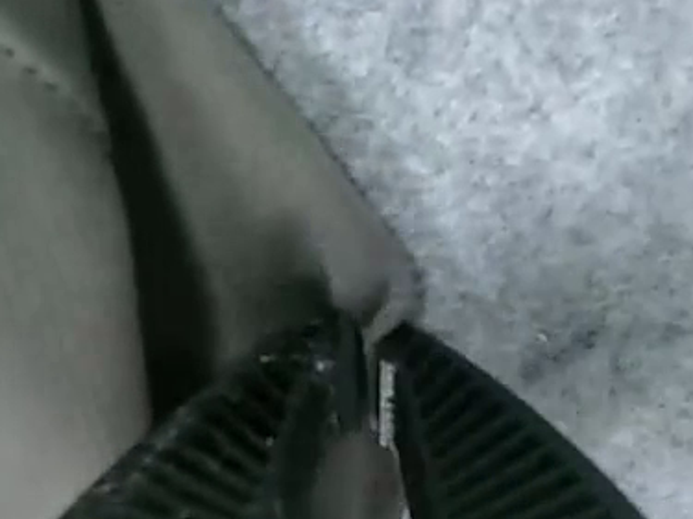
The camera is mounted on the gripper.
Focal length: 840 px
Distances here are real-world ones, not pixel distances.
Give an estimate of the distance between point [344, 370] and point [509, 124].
1.7 in
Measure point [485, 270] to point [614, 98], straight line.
1.2 in
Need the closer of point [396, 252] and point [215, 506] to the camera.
point [215, 506]
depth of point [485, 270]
4.7 in
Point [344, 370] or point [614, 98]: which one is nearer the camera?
point [614, 98]
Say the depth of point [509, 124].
4.2 in
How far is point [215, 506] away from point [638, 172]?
2.6 in
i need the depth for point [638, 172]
4.2 in
